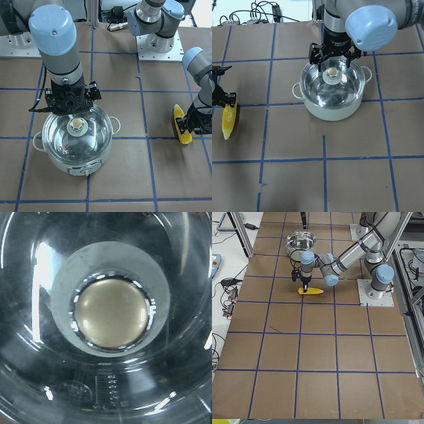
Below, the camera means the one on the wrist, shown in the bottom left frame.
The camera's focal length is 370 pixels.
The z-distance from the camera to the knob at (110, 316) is 19 centimeters.
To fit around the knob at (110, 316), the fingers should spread 4 centimeters.
